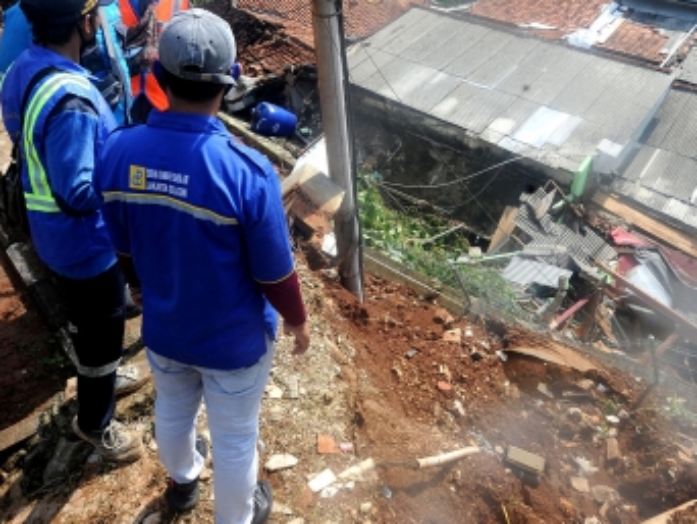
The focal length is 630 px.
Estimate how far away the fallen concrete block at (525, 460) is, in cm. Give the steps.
Edges: (505, 453), (544, 467)
Real size: about 23.3 cm
Size in pixels = sqrt((544 - 505)^2 + (467 - 453)^2) = 41 px
Distance from the camera = focal length * real size / size in pixels = 630 * 23.3 / 41 = 358.0 cm
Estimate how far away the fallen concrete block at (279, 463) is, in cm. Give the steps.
Edges: (263, 465), (298, 459)
Real size: about 16.2 cm
Size in pixels = sqrt((298 - 263)^2 + (465 - 459)^2) = 36 px
Distance from the camera = focal length * real size / size in pixels = 630 * 16.2 / 36 = 283.5 cm
